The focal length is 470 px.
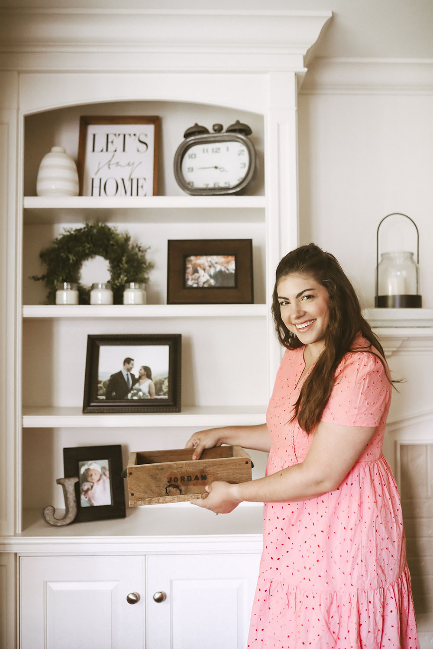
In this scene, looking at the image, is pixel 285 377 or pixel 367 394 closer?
pixel 367 394

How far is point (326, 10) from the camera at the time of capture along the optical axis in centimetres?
165

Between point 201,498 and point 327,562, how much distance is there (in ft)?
1.23

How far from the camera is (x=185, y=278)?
1.88 m

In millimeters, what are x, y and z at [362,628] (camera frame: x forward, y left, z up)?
(1181, -365, -761)

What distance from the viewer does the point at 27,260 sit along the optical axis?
6.55 ft

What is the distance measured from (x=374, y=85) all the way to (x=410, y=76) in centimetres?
15

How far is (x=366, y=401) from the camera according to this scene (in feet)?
3.78

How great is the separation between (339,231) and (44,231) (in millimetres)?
1258

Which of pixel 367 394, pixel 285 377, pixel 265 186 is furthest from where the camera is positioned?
pixel 265 186

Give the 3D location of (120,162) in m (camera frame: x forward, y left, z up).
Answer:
(1.92, 0.39, 0.66)

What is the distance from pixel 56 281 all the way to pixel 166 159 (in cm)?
70

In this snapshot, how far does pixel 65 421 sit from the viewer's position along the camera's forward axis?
1722 mm

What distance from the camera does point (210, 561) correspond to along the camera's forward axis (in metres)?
1.67

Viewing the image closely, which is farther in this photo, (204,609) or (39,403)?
(39,403)

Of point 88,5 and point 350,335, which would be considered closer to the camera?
point 350,335

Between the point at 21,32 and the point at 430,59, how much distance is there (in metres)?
1.61

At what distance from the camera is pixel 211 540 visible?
5.48 ft

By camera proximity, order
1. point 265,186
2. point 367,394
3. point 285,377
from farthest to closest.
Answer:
point 265,186 > point 285,377 > point 367,394

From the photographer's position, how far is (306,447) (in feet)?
4.20

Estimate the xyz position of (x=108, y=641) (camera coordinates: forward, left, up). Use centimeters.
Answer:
(167, 38, -112)

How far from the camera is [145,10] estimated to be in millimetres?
1634

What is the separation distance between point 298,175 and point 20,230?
115 centimetres
